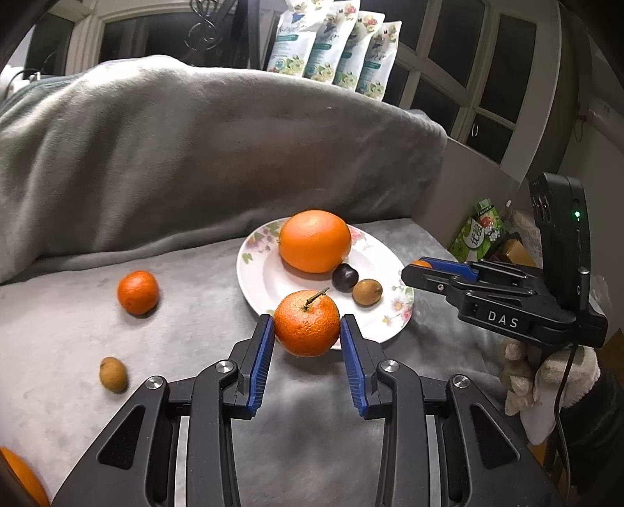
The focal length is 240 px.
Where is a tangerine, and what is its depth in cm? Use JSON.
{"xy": [315, 238], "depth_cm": 22.3}
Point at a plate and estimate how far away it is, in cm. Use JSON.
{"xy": [265, 279], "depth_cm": 22.3}
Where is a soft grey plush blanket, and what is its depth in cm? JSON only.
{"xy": [144, 159], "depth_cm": 17.0}
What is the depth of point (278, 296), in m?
0.216
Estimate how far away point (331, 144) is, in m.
0.264
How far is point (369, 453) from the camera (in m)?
0.126
